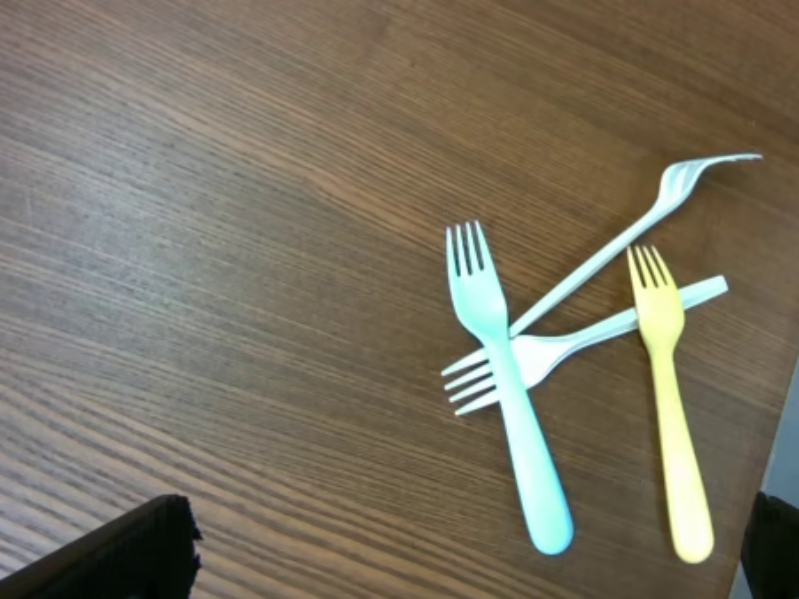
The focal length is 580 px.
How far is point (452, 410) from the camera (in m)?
0.267
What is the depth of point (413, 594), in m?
0.253
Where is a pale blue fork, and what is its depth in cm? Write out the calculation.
Pixel: (473, 280)
Opposite edges: (456, 228), (555, 553)
Size in the image = sqrt((555 - 456)^2 + (553 - 228)^2) = 340 px
Actual size: about 15.8 cm
Depth = focal length * actual size / size in the image = 580 * 15.8 / 340 = 27.0 cm
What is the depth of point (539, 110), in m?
0.297
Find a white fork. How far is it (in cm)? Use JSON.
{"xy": [539, 351], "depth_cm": 27.3}
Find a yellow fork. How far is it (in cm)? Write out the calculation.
Pixel: (654, 286)
Opposite edges: (650, 247), (699, 561)
Size in the image = sqrt((699 - 650)^2 + (561 - 247)^2) = 318 px
Actual size: about 15.7 cm
Depth = focal length * actual size / size in the image = 580 * 15.7 / 318 = 28.6 cm
